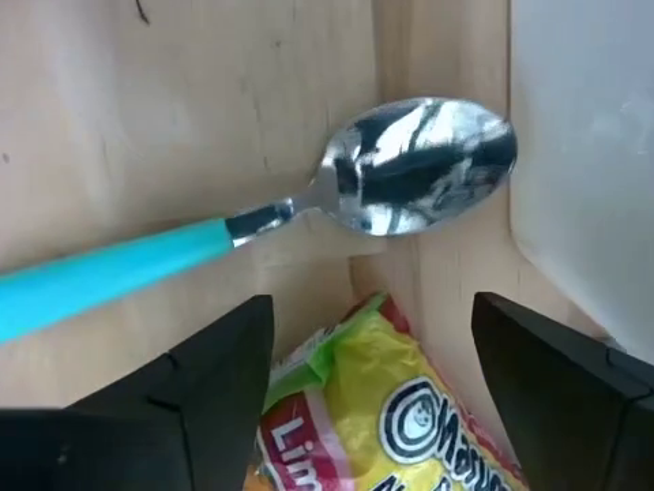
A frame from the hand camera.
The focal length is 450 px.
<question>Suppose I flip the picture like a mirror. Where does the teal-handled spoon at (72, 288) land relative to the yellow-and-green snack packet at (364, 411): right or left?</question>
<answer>right</answer>
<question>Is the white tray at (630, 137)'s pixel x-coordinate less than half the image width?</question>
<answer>no</answer>
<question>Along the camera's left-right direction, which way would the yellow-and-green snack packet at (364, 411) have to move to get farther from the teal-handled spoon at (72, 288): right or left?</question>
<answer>right</answer>
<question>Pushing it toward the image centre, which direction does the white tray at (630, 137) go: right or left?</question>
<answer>left</answer>
